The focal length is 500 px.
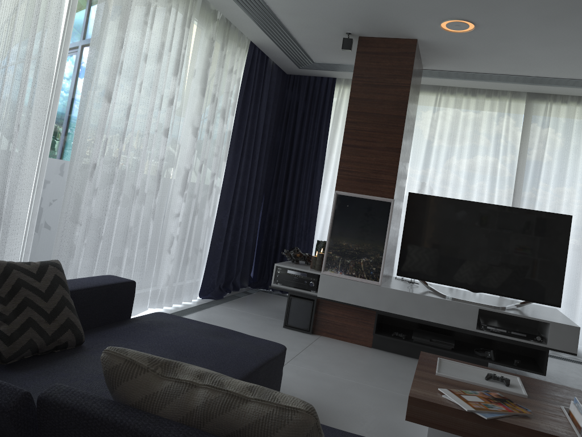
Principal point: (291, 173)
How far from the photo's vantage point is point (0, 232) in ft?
8.50

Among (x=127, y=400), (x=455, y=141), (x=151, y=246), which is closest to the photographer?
(x=127, y=400)

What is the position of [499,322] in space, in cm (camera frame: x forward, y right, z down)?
(393, 163, 116)

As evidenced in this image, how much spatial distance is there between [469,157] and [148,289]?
353 cm

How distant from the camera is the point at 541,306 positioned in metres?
4.33

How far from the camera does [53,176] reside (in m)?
3.14

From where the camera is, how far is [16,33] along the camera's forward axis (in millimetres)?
2593

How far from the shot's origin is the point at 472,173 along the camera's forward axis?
5311mm

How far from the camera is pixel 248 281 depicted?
18.7 feet

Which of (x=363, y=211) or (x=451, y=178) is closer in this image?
(x=363, y=211)

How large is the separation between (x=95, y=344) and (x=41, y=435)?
3.89ft

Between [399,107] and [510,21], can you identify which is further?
[399,107]

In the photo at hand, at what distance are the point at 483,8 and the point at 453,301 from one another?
2.13m

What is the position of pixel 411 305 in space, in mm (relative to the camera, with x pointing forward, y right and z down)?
(3913, 937, 1025)

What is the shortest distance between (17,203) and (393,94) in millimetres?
2877

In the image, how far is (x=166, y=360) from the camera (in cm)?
103

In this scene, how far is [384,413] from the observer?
273 cm

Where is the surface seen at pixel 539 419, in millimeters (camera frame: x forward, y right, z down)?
(2034, 1005, 995)

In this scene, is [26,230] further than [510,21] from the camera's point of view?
No

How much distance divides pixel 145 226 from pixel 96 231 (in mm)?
537

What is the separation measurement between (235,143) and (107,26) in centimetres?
206

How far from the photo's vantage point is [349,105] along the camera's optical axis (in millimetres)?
4291

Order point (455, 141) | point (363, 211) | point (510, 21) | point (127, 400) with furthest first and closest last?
point (455, 141) → point (363, 211) → point (510, 21) → point (127, 400)
